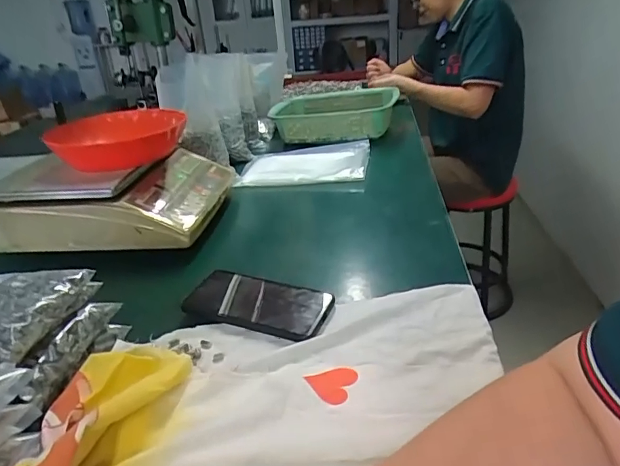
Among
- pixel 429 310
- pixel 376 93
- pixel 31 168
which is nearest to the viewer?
pixel 429 310

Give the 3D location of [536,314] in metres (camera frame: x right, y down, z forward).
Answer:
(0.962, 0.348, 2.009)

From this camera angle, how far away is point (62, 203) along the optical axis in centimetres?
64.4

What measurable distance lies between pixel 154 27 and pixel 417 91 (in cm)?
76.6

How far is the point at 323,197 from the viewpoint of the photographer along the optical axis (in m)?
0.84

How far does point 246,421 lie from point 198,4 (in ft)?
5.12

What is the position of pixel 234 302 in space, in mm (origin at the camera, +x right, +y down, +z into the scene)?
(-84, 77, 524)

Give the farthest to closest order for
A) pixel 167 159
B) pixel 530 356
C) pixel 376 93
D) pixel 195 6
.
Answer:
pixel 530 356, pixel 195 6, pixel 376 93, pixel 167 159

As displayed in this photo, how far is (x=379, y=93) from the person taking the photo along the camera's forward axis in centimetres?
120.3

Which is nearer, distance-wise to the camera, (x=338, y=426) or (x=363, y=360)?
(x=338, y=426)

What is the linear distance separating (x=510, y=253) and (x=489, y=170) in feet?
1.96

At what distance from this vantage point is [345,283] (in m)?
0.57

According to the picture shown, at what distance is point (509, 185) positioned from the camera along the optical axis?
1.44 metres

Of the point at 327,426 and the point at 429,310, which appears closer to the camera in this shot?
the point at 327,426

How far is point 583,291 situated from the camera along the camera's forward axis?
2022 mm

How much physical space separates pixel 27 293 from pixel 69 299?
0.04 meters

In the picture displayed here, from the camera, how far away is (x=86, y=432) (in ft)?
1.09

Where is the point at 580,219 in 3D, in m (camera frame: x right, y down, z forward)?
(1.073, -0.055, 1.876)

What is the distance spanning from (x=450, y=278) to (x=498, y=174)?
3.046 feet

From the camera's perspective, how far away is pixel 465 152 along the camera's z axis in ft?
4.87

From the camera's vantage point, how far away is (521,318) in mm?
1986

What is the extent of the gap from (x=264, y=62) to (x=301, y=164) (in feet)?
1.29

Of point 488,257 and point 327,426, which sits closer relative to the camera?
point 327,426
